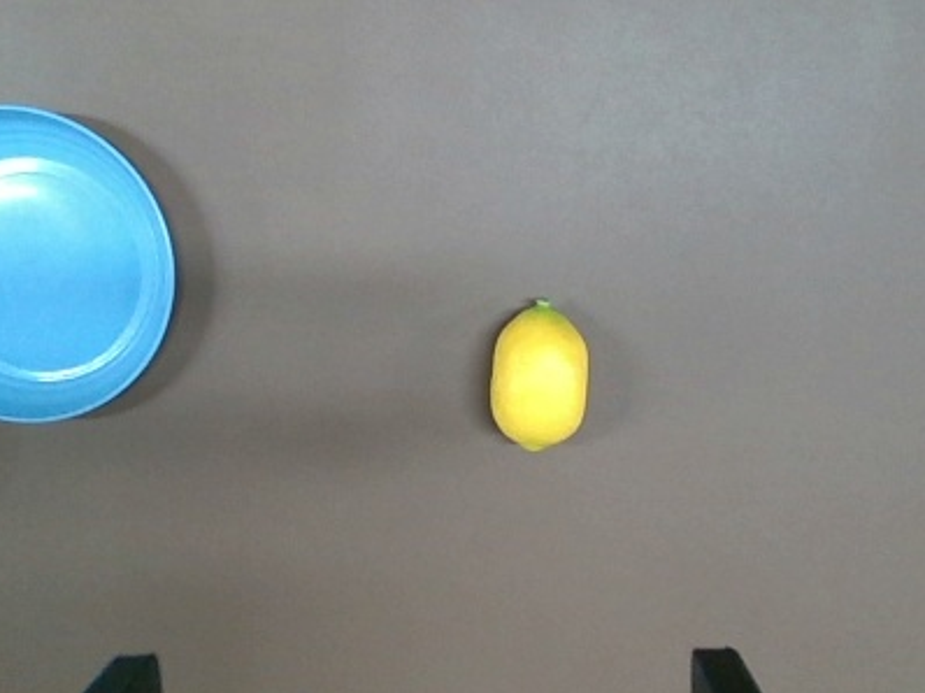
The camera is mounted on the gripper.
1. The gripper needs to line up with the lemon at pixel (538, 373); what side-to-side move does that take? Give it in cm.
Approximately 4.2 cm to the right.
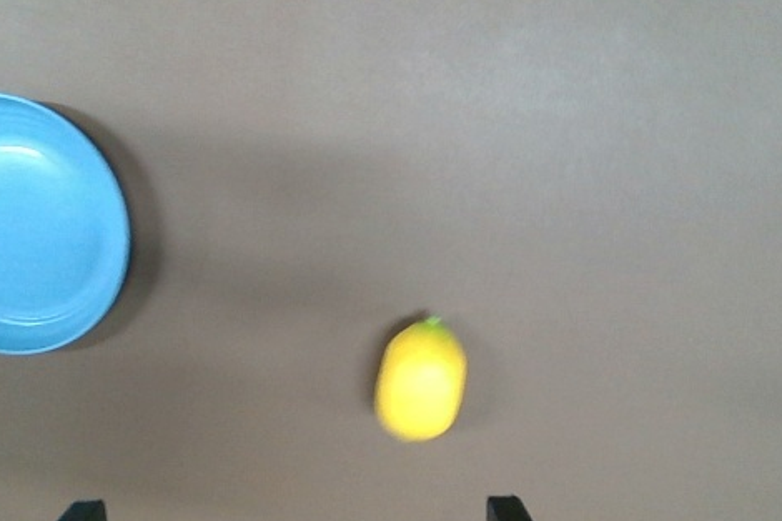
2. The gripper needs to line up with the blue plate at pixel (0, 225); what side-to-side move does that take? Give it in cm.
Approximately 25.2 cm to the left.
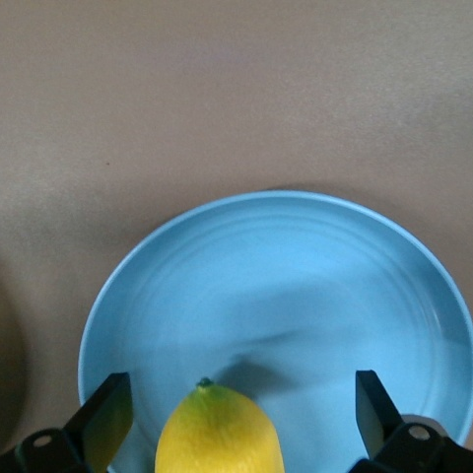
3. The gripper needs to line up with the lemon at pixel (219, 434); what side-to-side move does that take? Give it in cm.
Approximately 1.1 cm to the left.
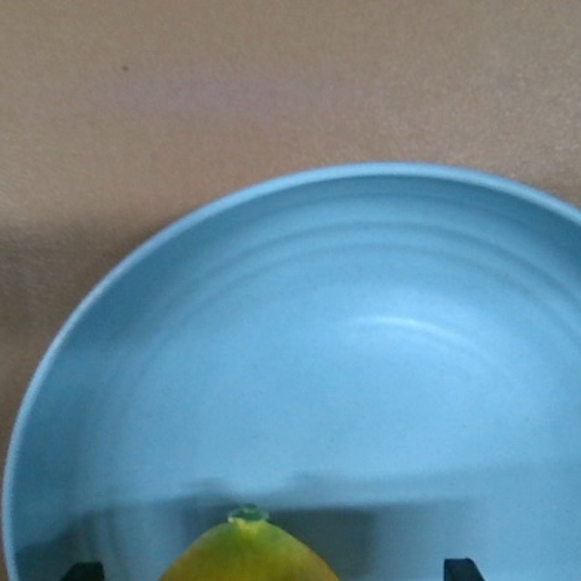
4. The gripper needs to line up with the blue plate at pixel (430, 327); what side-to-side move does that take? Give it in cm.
Approximately 4.3 cm to the right.
